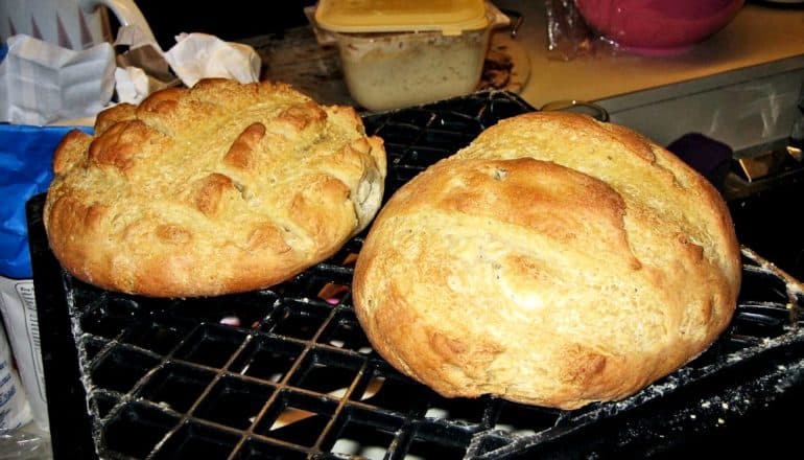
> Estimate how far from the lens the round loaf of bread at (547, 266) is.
558 millimetres
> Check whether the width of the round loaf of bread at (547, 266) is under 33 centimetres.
yes
